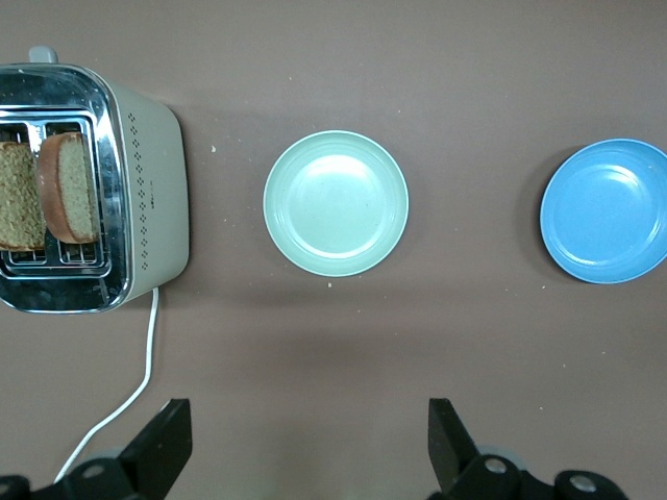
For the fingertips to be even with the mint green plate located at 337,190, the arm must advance 41.1 cm.
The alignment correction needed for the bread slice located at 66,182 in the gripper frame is 23.6 cm to the left and 10.9 cm up.
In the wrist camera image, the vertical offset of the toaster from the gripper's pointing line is 19.2 cm up.
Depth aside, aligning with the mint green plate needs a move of 1.0 cm to the right and 11.6 cm up.
